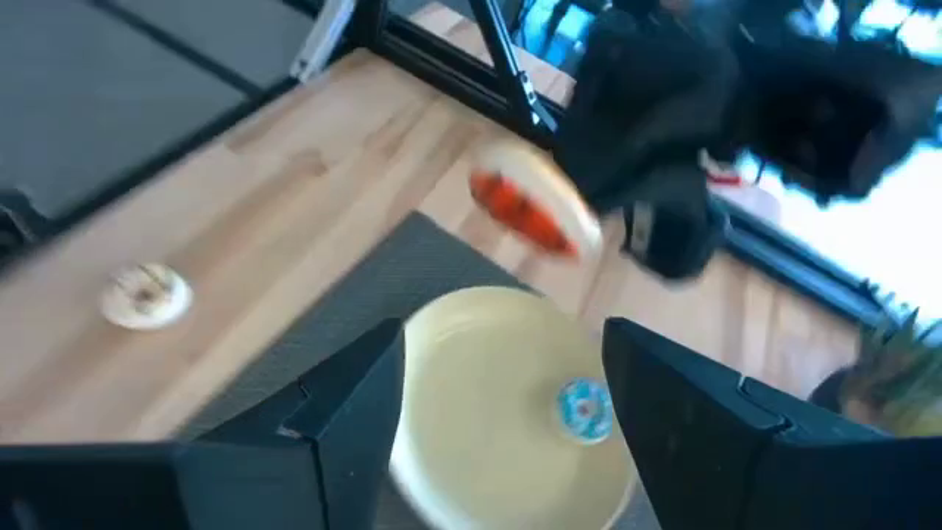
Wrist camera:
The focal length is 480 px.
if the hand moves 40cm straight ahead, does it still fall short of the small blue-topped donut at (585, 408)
no
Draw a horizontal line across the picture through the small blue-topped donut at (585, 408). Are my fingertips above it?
yes
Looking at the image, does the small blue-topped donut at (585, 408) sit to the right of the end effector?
yes
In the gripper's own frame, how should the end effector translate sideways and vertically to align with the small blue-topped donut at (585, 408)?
right by 7.9cm; down by 17.6cm
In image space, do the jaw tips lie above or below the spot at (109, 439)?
above
